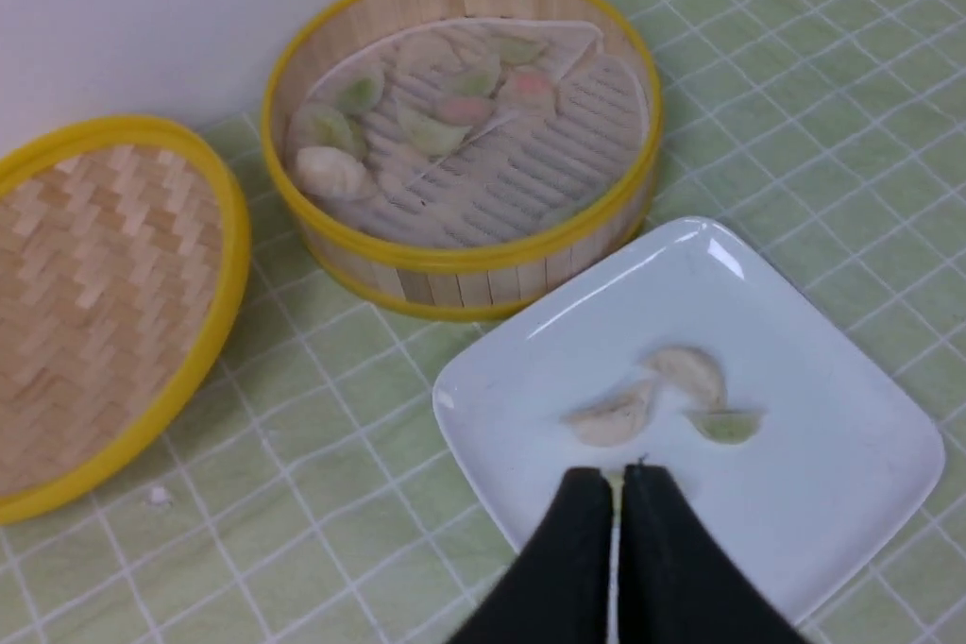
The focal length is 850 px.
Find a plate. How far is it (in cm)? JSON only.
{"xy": [805, 497], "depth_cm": 49.0}
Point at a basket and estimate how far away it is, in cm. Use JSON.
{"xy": [452, 284], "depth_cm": 51.3}
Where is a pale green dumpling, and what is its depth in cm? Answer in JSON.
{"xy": [360, 95], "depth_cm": 59.3}
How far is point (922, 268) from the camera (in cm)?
57.8
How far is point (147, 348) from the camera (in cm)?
48.2
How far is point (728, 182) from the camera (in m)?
0.61
